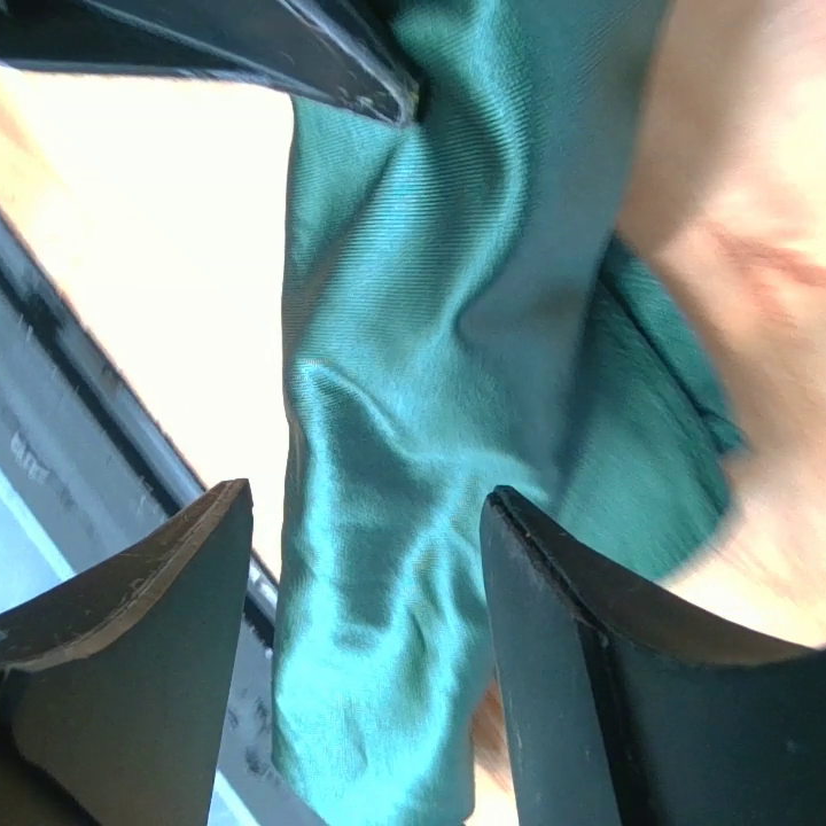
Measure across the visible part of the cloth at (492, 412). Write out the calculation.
Real span ≈ 9.2 cm
Endpoints: (287, 407), (727, 418)
Span in the image = sqrt((727 - 287)^2 + (418 - 407)^2) = 440 px
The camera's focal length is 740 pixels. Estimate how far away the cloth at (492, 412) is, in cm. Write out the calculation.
Depth = focal length * real span / span in the image = 740 * 9.2 / 440 = 15.5 cm
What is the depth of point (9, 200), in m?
0.287
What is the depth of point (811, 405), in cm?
13.9
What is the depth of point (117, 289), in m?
0.268
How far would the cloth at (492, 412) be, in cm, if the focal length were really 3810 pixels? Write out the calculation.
Depth = focal length * real span / span in the image = 3810 * 9.2 / 440 = 79.7 cm
